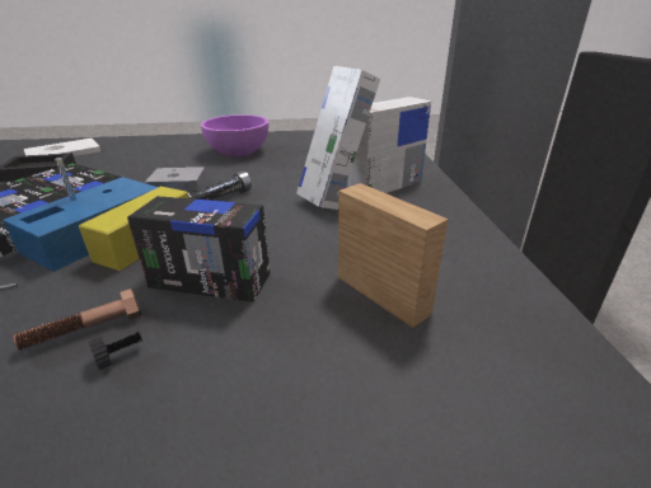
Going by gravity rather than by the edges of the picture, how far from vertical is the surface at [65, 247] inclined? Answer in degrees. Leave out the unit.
0

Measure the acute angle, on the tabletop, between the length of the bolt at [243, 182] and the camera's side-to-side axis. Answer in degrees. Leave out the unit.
47

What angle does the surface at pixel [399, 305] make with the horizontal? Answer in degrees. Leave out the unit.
90

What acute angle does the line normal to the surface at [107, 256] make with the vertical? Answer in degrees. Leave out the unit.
90

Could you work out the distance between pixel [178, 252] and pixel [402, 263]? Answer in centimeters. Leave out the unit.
16

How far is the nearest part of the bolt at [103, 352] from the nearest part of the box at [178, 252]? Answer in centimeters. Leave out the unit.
6

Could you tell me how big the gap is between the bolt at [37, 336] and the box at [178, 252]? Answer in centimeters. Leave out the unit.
2

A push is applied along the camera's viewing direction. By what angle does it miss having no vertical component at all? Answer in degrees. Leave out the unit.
31

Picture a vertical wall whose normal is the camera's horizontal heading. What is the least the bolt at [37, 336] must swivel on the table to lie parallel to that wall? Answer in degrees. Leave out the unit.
33

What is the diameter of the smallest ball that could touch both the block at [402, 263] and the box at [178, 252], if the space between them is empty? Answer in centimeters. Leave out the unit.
6

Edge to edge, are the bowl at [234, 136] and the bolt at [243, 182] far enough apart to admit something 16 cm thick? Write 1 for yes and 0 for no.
0

